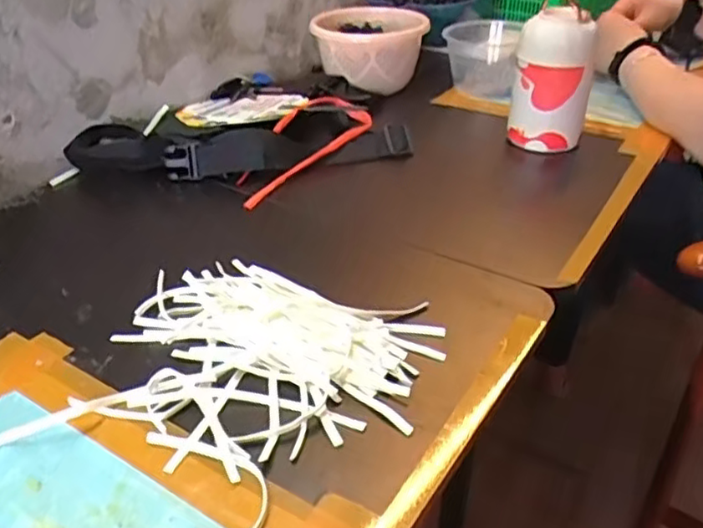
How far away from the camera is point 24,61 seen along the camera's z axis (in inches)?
28.36

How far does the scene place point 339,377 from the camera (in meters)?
0.48

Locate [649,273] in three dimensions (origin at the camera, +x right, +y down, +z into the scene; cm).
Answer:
(48.3, 1.5, 106.1)

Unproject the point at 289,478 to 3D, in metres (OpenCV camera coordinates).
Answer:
(-0.040, 0.139, 0.417)

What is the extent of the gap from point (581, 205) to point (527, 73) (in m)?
0.18

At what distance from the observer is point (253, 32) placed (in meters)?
1.01

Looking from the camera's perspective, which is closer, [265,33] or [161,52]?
[161,52]

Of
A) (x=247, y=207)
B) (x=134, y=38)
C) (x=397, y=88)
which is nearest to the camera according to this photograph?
(x=247, y=207)

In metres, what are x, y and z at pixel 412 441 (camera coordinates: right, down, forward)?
(0.042, 0.121, 0.441)

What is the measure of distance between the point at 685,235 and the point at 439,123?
1.389 feet

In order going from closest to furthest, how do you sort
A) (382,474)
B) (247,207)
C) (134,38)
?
1. (382,474)
2. (247,207)
3. (134,38)

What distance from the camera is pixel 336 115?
880 mm

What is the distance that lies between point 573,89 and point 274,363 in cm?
55.6

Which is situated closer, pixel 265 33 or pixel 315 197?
pixel 315 197

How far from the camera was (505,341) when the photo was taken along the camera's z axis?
53.4 centimetres

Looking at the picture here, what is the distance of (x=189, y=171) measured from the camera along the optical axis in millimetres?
774

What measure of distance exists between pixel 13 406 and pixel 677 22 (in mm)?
1338

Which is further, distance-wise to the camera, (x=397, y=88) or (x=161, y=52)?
(x=397, y=88)

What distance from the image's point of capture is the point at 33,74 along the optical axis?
73.3 cm

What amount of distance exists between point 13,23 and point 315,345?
51.0cm

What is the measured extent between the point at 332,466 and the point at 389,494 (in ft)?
0.14

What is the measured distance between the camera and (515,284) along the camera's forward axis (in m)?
0.59

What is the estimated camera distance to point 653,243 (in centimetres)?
99.8
